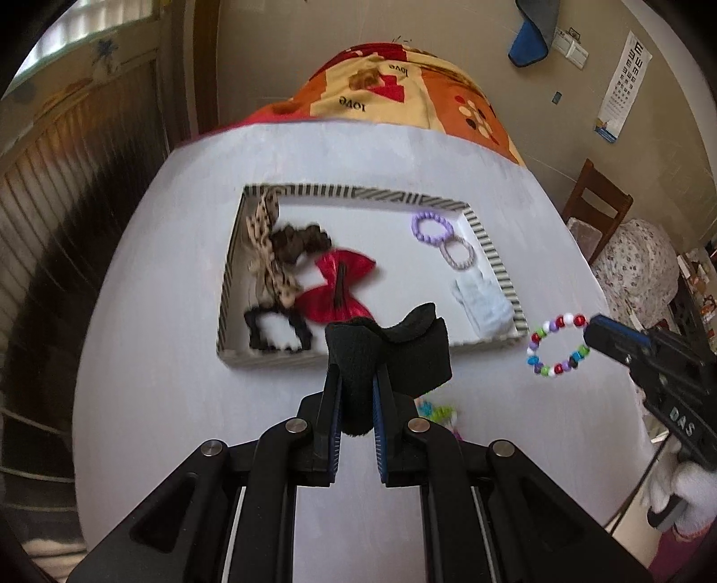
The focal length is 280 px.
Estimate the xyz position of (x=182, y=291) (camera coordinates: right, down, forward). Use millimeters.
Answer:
(-190, -10, 255)

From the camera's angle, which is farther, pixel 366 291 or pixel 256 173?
pixel 256 173

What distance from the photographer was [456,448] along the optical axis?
0.068m

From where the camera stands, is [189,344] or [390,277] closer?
[189,344]

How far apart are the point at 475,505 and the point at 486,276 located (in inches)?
13.72

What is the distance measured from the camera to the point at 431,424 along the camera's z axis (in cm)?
8.0

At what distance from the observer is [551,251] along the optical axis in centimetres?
44.8

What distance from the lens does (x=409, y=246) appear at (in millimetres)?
354

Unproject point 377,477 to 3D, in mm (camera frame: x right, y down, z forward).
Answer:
(17, 154, 205)

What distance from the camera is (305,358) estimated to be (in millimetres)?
223

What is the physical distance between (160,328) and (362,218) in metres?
0.285

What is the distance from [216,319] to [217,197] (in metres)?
0.194

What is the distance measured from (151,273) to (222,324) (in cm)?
13.8

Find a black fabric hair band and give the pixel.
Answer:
(395, 350)

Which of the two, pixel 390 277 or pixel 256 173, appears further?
pixel 256 173

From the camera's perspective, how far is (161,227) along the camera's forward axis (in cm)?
28.9

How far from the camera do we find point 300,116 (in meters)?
0.387

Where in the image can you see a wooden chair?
(596,201)

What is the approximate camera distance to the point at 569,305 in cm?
38.0
